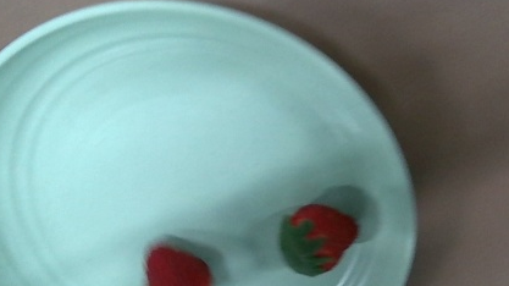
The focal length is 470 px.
| the strawberry located at [316, 234] breadth | 1.2 inches |
| the strawberry located at [316, 234] distance to camera | 8.0 inches |
